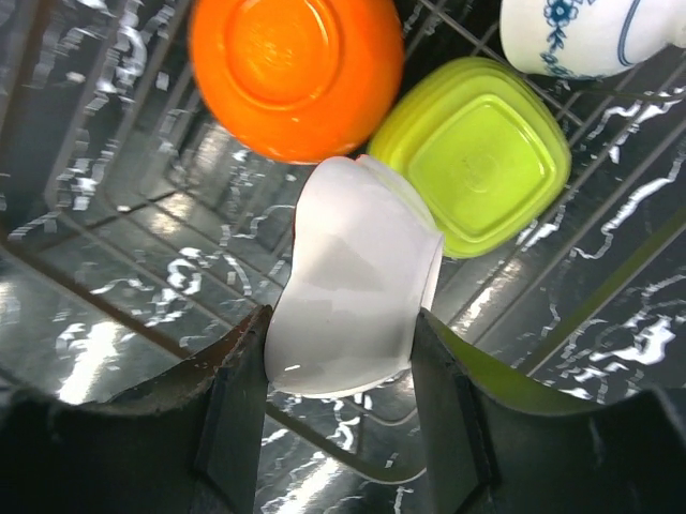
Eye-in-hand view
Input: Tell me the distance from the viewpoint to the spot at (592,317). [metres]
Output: 0.302
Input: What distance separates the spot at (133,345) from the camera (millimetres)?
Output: 343
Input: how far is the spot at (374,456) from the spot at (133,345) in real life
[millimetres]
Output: 224
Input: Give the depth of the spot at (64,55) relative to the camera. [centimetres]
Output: 27.1
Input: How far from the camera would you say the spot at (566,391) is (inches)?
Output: 12.7
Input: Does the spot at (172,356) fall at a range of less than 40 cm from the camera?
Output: Yes
